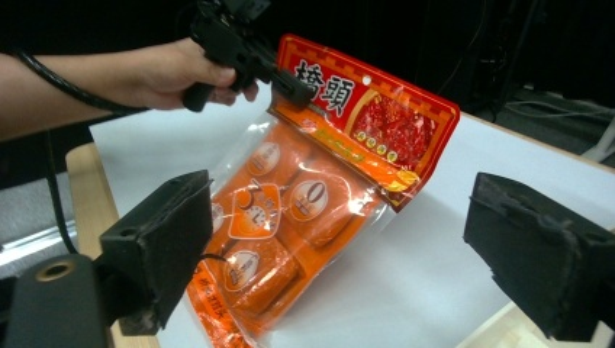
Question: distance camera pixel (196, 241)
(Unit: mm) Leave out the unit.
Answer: 85

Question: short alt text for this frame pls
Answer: Hand holding a black tool over a packaged snack

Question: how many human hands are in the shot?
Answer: Just one

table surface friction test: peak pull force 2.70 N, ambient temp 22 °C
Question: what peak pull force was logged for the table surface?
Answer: The logged peak pull force was 2.70 N.

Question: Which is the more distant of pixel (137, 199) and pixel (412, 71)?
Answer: pixel (412, 71)

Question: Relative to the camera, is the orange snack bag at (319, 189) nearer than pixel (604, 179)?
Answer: Yes.

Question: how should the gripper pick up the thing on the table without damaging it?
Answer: Pinch it gently by the flat header at the top so the contents don't get crushed.

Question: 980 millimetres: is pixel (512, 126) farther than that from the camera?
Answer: Yes.

